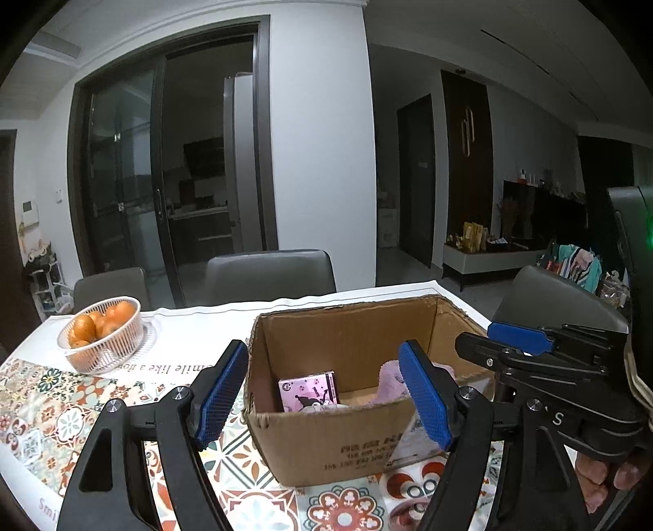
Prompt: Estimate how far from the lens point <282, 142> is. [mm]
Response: 1211

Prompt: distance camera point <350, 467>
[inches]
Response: 7.6

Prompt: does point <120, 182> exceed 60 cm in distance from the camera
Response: yes

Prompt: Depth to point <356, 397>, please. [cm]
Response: 32.7

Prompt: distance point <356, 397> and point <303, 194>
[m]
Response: 1.202

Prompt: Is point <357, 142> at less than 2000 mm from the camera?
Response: yes

